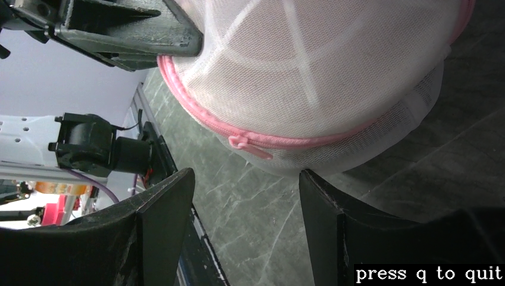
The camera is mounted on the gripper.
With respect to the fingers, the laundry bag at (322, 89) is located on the right.
